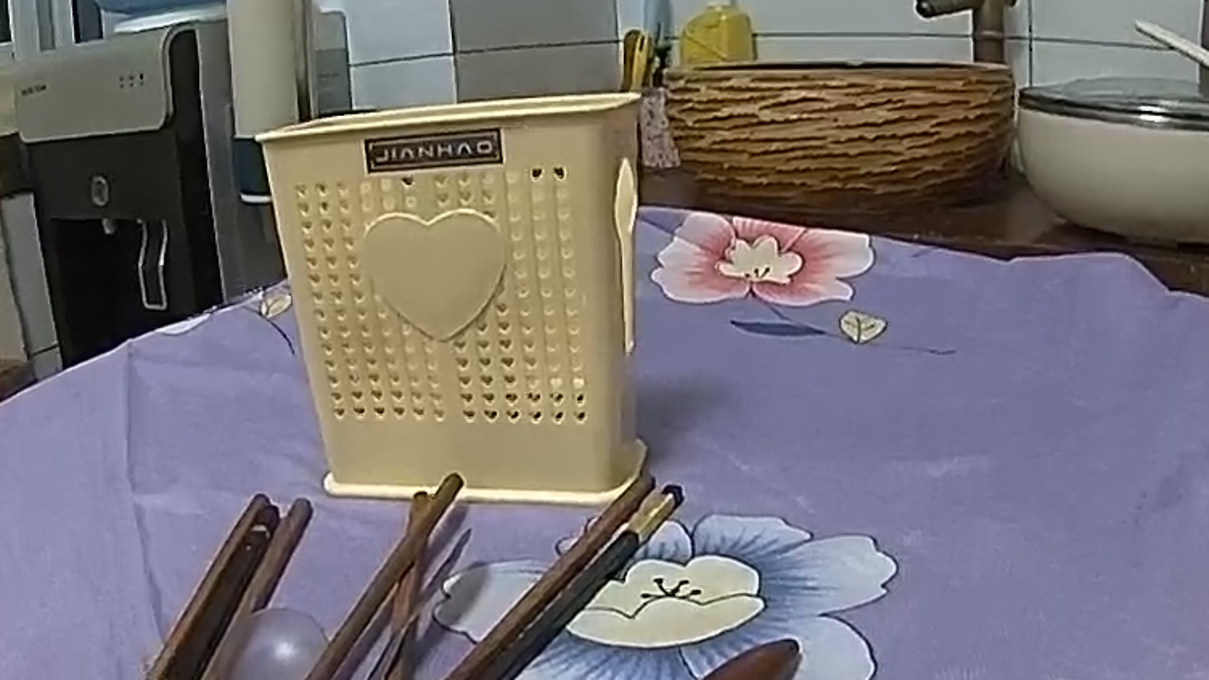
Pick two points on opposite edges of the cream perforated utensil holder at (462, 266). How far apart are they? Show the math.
True span ~ 13.5 cm
Edge pixels: (295, 303), (633, 298)
Span in the image = sqrt((633 - 295)**2 + (303 - 298)**2) = 338 px
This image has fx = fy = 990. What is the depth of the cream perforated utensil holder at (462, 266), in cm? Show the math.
Distance = focal length * true span / span in the image = 990 * 13.5 / 338 = 39.5 cm
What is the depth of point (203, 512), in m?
0.40
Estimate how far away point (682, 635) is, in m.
0.30
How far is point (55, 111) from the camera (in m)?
0.99
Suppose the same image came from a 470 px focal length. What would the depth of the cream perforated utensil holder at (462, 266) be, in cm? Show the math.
Distance = focal length * true span / span in the image = 470 * 13.5 / 338 = 18.8 cm
